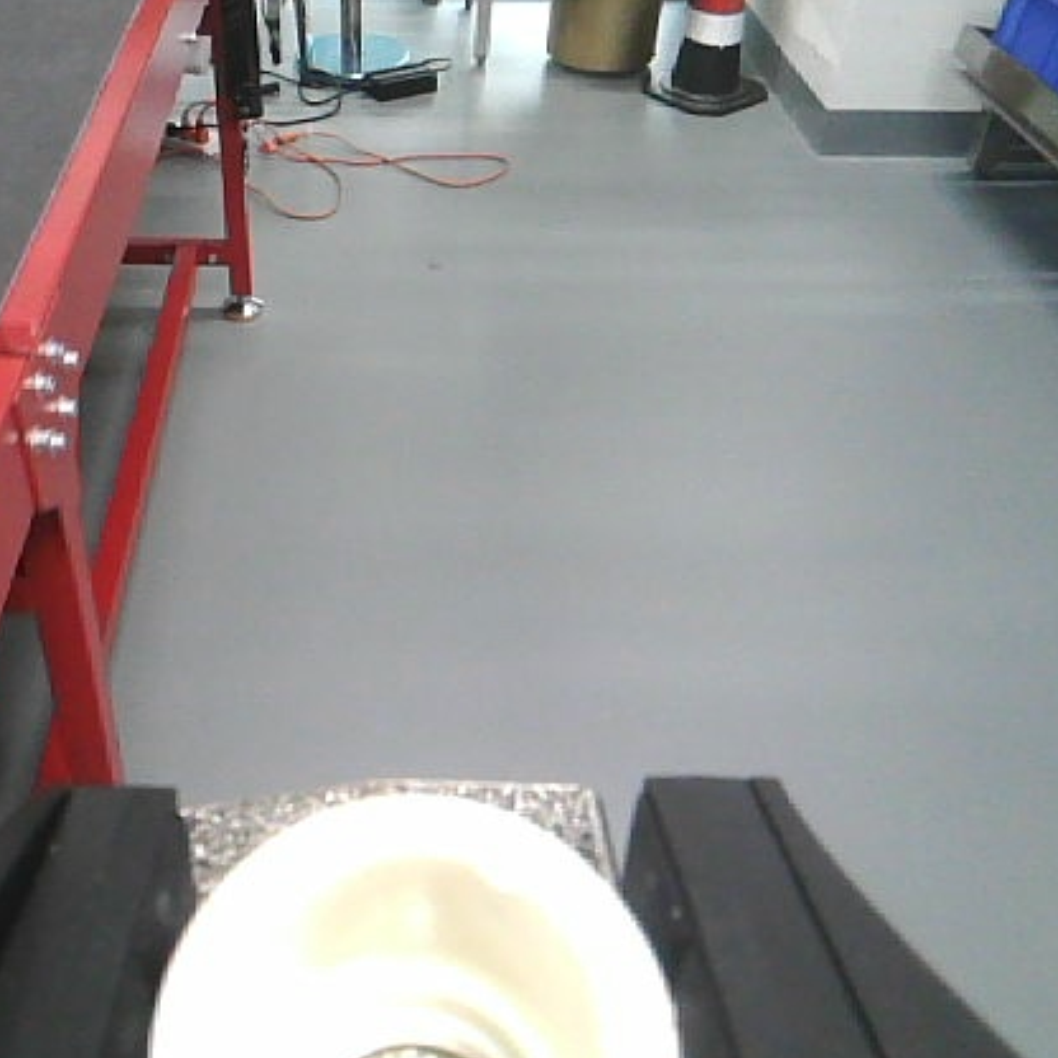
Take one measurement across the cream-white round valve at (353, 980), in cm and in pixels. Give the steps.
Actual size ≈ 4.1 cm
Edges: (164, 980), (665, 980)
Size in pixels = 665 − 164 = 501 px
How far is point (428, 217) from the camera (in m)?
2.740
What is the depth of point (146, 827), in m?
0.113
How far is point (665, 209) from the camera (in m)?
2.776
